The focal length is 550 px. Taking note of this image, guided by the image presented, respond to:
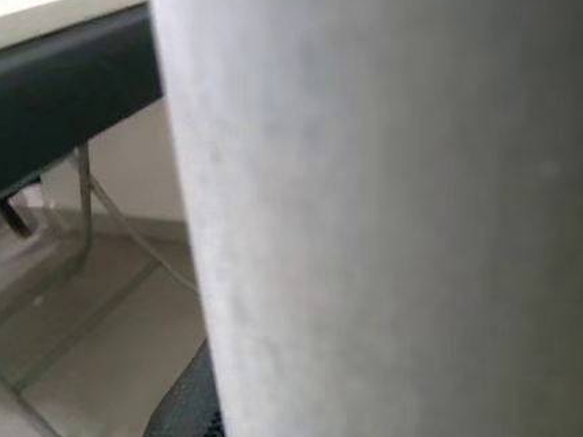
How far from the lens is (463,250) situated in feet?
0.172

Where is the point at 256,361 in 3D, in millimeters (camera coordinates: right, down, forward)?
(-4, 16, 62)

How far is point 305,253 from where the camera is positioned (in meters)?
0.056

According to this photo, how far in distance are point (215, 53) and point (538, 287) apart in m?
0.039

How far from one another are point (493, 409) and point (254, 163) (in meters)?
0.035

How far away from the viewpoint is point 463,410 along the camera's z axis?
2.18 inches

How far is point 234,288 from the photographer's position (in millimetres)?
61

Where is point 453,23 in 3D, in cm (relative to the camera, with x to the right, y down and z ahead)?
(1.5, -1.7, 4.8)

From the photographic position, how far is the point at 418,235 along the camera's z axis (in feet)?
0.174

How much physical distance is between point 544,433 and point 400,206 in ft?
0.093

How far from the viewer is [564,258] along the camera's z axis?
51 millimetres

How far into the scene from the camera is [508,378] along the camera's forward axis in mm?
54

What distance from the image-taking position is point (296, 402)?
60 mm

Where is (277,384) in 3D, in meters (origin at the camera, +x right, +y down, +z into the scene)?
(-0.001, 0.018, 0.061)

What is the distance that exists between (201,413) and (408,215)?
3.8 centimetres

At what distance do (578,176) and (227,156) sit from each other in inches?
1.36

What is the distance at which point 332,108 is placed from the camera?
5.2cm
